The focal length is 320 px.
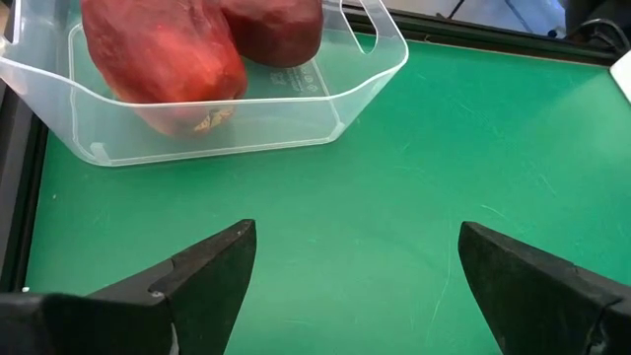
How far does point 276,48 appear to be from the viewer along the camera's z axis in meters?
0.225

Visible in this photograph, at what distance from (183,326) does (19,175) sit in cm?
15.2

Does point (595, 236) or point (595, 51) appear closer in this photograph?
point (595, 236)

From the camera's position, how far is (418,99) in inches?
11.96

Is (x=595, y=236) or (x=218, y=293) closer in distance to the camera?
(x=218, y=293)

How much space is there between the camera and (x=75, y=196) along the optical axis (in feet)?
0.554

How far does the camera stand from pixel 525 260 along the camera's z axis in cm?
7.2

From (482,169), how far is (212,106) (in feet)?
0.788

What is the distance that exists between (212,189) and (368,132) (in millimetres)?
132

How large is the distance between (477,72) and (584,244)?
0.205 metres

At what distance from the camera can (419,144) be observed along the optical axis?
10.84 inches

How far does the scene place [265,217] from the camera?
0.651 feet

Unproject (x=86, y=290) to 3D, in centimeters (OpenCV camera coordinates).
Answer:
(-11.1, 5.2, 15.1)

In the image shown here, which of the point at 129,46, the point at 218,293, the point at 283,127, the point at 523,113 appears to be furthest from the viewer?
the point at 523,113

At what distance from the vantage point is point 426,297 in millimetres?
209

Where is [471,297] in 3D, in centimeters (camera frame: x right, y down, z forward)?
(10.6, 8.1, 22.0)

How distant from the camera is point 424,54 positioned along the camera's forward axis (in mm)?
343

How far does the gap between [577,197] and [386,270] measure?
243 mm

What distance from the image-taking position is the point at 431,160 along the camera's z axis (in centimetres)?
27.1

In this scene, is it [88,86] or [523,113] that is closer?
[88,86]

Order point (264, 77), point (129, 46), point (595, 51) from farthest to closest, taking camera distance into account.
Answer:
point (595, 51) > point (264, 77) > point (129, 46)

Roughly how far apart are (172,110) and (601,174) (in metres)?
0.433

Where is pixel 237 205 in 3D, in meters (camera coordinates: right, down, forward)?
(-0.050, 0.015, 0.196)
